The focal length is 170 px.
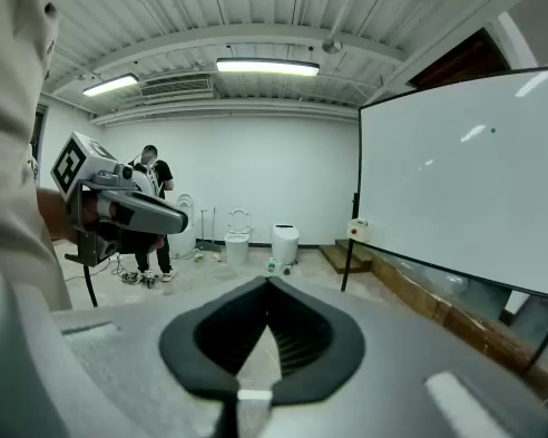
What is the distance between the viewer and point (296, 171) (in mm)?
2959

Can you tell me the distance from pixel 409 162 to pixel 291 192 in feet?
7.700

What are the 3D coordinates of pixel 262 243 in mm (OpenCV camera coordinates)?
(-215, 459, 3136)

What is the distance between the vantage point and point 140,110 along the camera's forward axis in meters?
2.240

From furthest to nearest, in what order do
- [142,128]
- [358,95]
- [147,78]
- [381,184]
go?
[142,128]
[358,95]
[147,78]
[381,184]

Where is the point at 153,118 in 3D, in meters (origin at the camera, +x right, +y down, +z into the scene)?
(-2.487, -1.982, 2.596)

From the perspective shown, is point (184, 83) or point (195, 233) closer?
point (184, 83)

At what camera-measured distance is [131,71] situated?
150.3 centimetres

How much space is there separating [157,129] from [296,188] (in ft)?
9.994

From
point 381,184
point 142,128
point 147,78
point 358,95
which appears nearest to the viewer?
point 381,184

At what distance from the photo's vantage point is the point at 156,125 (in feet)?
8.702

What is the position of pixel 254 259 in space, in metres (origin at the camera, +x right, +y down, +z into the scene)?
(-0.306, 0.641, 2.663)

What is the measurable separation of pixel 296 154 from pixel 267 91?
50.13 inches

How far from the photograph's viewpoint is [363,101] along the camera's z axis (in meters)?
2.399

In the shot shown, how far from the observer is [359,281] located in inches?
82.59

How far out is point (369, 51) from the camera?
1.154 m

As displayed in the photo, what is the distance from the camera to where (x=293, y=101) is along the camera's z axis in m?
2.375

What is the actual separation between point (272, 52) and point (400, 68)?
5.343ft

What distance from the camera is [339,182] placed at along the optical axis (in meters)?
3.039

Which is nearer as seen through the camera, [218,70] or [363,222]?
[363,222]

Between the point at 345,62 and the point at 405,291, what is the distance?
9.618ft

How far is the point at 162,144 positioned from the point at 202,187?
1.258 meters

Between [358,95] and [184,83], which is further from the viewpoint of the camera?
[358,95]
